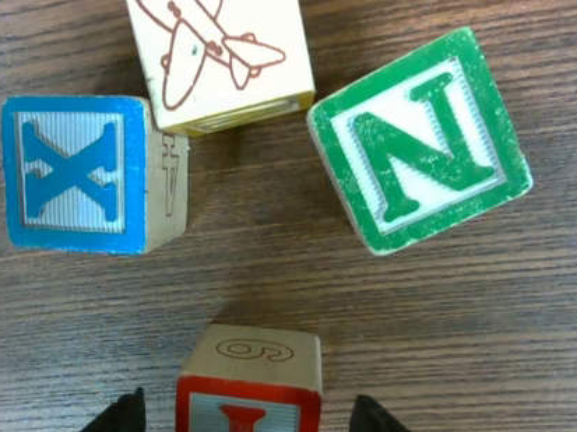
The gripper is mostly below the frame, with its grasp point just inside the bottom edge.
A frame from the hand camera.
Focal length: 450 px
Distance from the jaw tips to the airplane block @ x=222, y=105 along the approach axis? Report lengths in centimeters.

~1.2 cm

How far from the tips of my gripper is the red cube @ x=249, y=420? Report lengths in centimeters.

~0.5 cm

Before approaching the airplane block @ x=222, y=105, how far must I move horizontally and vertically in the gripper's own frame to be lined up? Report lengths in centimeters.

left by 0.4 cm, then up by 6.1 cm

